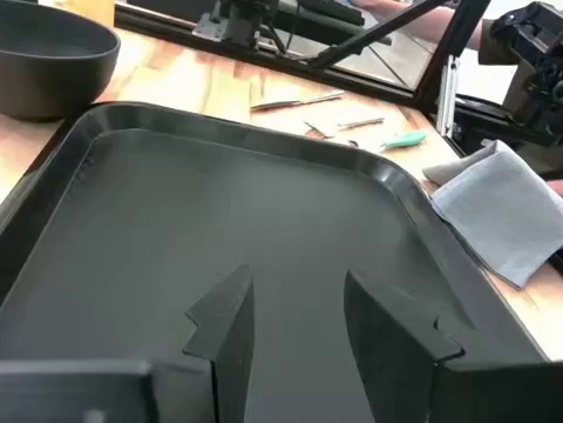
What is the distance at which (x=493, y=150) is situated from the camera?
0.382 metres

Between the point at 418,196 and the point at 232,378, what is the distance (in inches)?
15.53

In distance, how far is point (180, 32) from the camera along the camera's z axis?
72.8 cm

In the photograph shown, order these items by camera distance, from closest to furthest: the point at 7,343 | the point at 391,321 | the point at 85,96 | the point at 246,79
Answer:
1. the point at 391,321
2. the point at 7,343
3. the point at 85,96
4. the point at 246,79

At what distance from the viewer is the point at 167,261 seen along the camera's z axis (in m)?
0.261

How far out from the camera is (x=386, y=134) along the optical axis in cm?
63.1

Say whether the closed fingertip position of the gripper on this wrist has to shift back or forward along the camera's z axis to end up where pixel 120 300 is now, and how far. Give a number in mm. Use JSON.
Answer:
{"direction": "forward", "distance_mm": 113}

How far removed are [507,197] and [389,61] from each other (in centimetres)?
60.0

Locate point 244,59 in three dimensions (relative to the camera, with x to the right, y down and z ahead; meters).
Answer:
(-0.073, -0.298, 0.744)

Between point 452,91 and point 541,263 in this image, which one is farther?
point 452,91

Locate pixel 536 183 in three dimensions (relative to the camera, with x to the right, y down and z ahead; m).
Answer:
(0.250, -0.027, 0.381)

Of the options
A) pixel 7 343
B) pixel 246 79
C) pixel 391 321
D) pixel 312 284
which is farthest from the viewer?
pixel 246 79

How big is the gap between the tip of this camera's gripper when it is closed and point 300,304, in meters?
0.164

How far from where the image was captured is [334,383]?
0.732 feet

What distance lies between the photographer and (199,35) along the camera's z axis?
0.733 m

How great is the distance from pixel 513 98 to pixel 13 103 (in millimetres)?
979

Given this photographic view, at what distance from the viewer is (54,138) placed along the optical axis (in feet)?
1.003

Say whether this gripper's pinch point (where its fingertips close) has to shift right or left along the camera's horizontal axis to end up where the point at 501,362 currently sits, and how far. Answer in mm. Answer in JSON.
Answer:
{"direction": "right", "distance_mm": 28}

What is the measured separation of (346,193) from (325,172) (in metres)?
0.041

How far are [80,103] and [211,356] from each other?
0.377 m

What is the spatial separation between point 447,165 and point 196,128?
0.299 meters

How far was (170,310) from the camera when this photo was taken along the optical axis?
9.06 inches

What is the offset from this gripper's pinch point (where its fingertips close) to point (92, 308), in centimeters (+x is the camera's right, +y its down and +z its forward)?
(-11.4, 3.5, 10.1)

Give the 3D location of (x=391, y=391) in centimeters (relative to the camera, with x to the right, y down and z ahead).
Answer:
(2.2, 3.6, 7.6)

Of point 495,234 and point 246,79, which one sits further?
point 246,79

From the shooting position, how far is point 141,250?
261 mm
